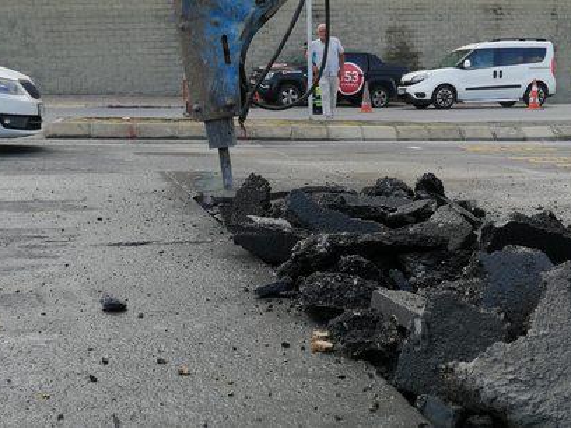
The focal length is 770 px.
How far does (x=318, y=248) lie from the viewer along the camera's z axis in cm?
378

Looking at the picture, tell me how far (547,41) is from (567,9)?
12.9 feet

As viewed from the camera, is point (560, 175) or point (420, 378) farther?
point (560, 175)

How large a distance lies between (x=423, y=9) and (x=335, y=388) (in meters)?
25.9

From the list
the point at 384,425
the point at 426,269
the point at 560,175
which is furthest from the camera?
the point at 560,175

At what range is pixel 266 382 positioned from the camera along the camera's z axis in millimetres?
2773

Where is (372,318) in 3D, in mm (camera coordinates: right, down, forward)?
(354, 423, 3083)

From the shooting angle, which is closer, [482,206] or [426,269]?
[426,269]

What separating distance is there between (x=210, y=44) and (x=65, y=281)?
2.00 m

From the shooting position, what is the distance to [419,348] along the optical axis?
8.54 feet

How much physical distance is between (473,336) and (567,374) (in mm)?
413

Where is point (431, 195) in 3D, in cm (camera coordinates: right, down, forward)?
(104, -13, 538)

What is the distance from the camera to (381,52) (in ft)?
88.8

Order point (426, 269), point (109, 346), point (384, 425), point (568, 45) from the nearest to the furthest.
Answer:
1. point (384, 425)
2. point (109, 346)
3. point (426, 269)
4. point (568, 45)

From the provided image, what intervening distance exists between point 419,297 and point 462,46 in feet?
81.6

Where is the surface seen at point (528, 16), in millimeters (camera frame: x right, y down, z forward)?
(8907, -7279, 27522)

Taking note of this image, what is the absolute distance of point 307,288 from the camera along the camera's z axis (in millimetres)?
3430

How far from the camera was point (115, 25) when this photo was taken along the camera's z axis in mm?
26075

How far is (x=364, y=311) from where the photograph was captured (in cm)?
313

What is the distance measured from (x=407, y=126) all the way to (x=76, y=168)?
7781 millimetres

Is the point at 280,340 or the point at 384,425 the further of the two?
the point at 280,340

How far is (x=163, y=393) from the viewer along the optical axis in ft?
8.81

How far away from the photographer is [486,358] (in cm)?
236
